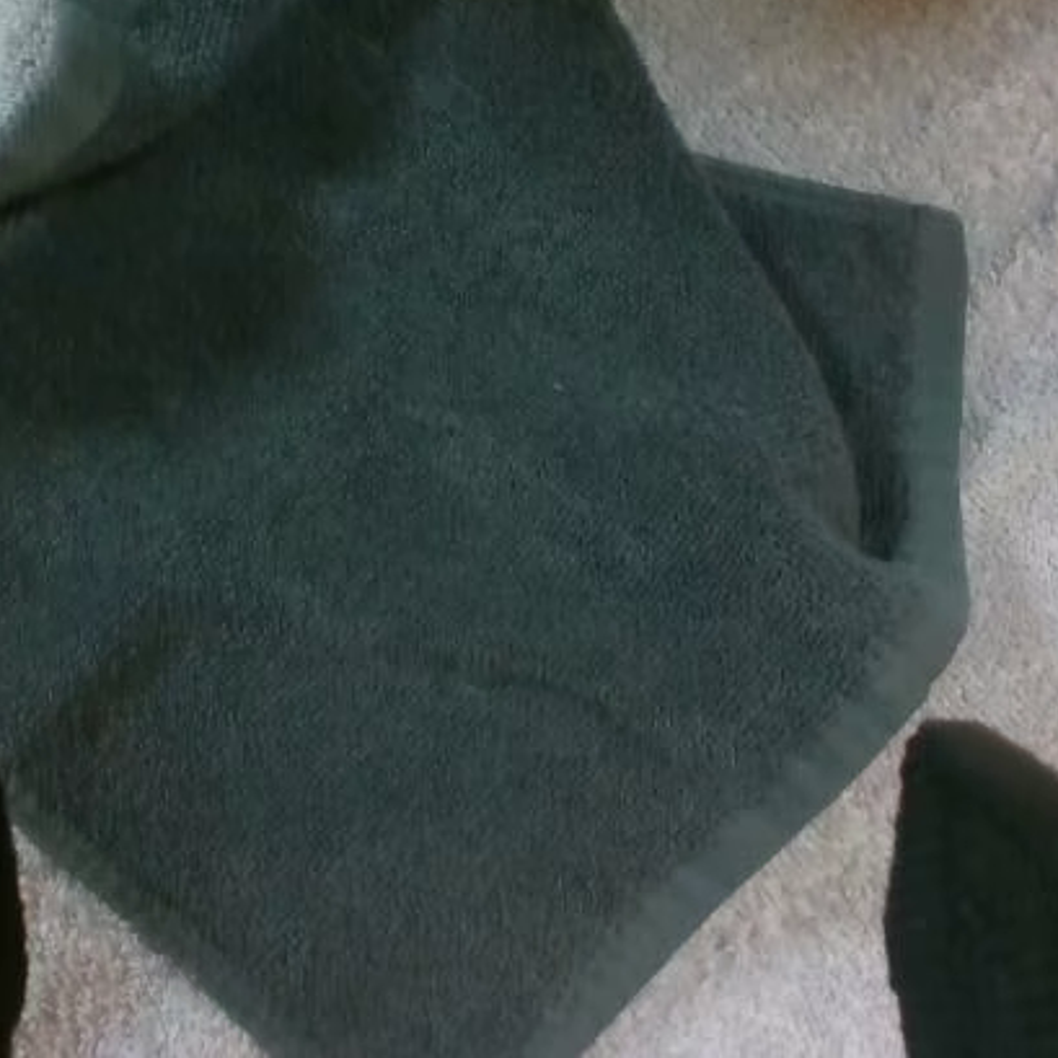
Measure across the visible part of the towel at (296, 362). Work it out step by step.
Actual size ≈ 23.7 cm
Endpoints: (14, 115), (811, 814)
Size in the image = √((811 - 14)² + (814 - 115)²) = 1060 px
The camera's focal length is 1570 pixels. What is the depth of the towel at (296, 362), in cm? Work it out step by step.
Depth = focal length × actual size / size in the image = 1570 × 23.7 / 1060 = 35.1 cm
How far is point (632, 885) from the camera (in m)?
0.339
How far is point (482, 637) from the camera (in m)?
0.345
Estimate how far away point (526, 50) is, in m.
0.378
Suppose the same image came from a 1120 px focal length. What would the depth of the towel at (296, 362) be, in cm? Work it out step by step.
Depth = focal length × actual size / size in the image = 1120 × 23.7 / 1060 = 25.0 cm
